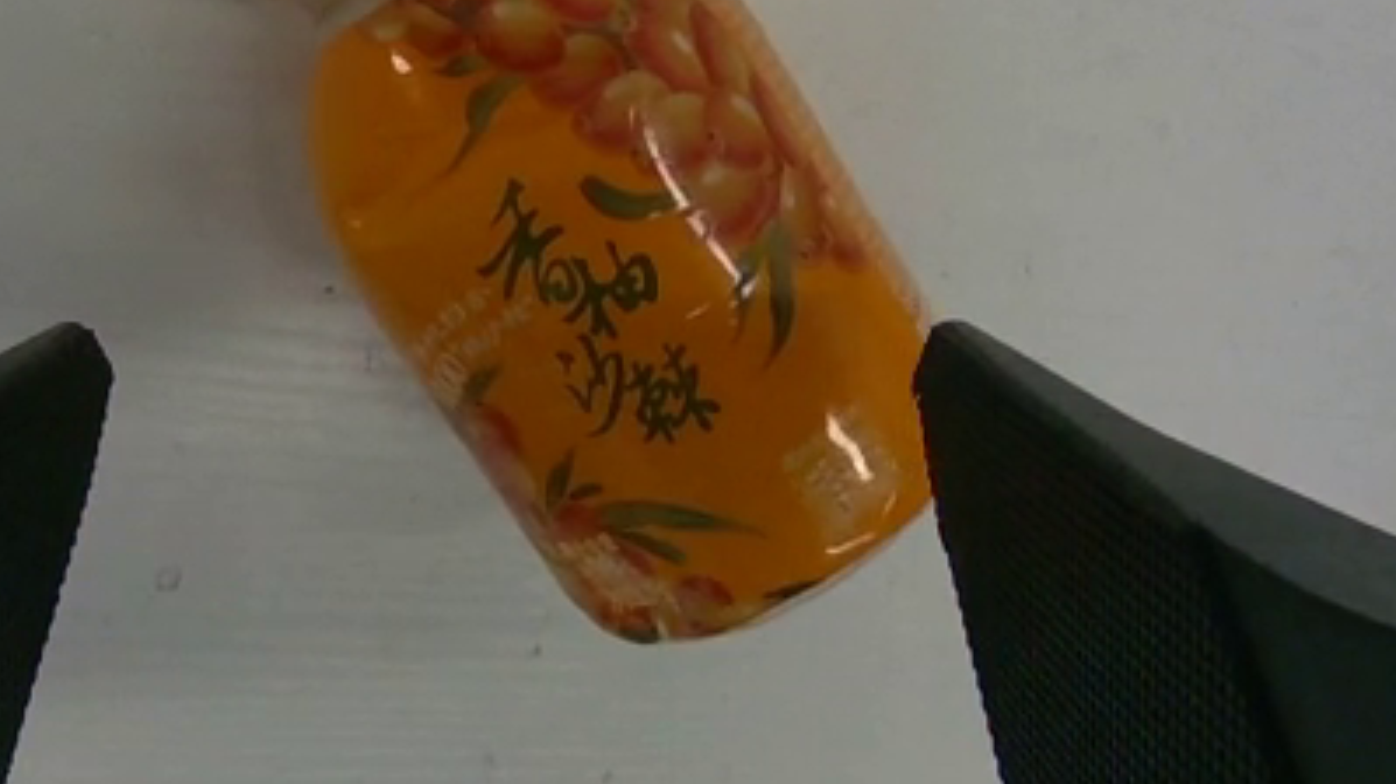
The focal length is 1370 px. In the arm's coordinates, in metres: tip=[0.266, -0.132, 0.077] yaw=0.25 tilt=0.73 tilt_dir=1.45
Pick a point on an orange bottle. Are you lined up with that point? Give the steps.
Orange bottle: at (596, 215)
Where the gripper would land if lowered straight down: (451, 377)
Offset right in the image ~ 0.015 m
Offset up in the image ~ 0.021 m
Image right, in the arm's axes = (cos(yaw), sin(yaw)) = (cos(0.25), sin(0.25)) = (0.969, 0.247)
Image up, in the arm's axes = (-sin(yaw), cos(yaw)) = (-0.247, 0.969)
Move = offset right * image right + offset up * image up = 0.015 * (0.969, 0.247) + 0.021 * (-0.247, 0.969) = (0.009, 0.024) m
Target = tip + move = (0.266, -0.132) + (0.009, 0.024) = (0.275, -0.108) m
Distance to move = sqrt(0.009**2 + 0.024**2) = 0.026 m
Lined up (within 0.02 m)? 0.026 >= 0.02, so no
